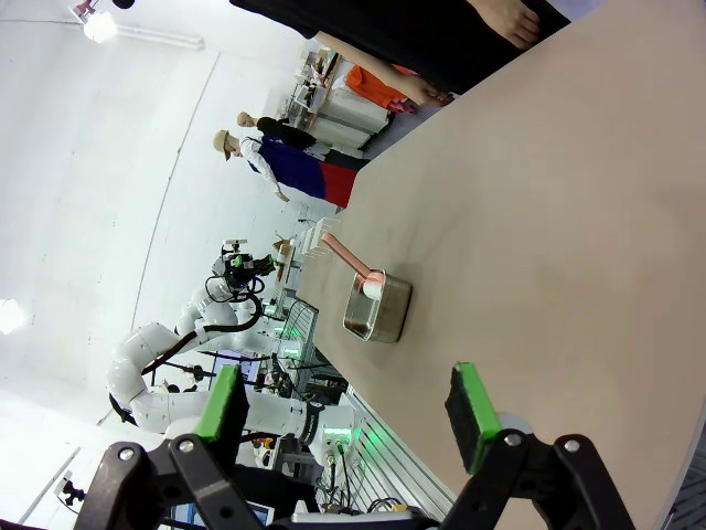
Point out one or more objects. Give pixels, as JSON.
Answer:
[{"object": "pan", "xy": [376, 309]}]

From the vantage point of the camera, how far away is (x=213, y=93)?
4123mm

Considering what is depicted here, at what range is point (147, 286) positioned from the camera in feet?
13.57

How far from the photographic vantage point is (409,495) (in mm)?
740

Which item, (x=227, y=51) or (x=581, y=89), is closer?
(x=581, y=89)

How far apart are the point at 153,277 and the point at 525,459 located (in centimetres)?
469.1

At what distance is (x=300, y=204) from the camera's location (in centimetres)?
527.3

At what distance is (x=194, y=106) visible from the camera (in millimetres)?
4076

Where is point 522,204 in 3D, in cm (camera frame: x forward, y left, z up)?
(44.3, -19.9, 8.0)

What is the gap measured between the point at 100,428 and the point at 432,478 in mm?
4409

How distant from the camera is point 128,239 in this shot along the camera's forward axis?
4003mm

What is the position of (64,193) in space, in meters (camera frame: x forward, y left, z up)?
(3.641, 3.306, 0.889)

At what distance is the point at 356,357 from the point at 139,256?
4067 millimetres

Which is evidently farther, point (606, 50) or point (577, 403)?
point (606, 50)

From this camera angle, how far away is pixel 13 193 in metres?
3.36

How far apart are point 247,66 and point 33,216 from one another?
310.9 cm

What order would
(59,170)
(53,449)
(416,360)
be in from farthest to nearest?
1. (59,170)
2. (53,449)
3. (416,360)

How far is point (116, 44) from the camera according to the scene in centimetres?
360.7
